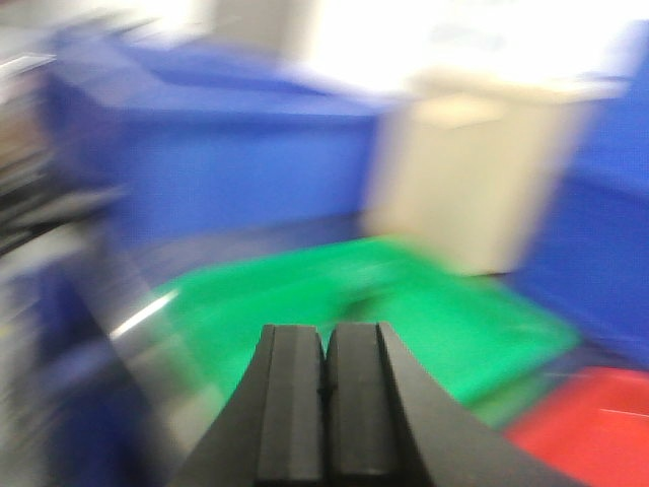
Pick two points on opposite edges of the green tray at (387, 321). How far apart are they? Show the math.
Actual size ≈ 43.6 cm
Edges: (149, 318), (564, 324)
Size in the image = √((564 - 149)² + (324 - 318)²) = 415 px
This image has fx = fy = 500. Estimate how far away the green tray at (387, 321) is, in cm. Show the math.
Distance = focal length · actual size / size in the image = 500 · 43.6 / 415 = 52.5 cm
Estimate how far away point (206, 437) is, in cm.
7.6
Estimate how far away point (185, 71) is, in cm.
89.0
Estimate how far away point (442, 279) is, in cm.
56.6
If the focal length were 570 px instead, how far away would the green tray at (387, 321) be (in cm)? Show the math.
Distance = focal length · actual size / size in the image = 570 · 43.6 / 415 = 59.9 cm
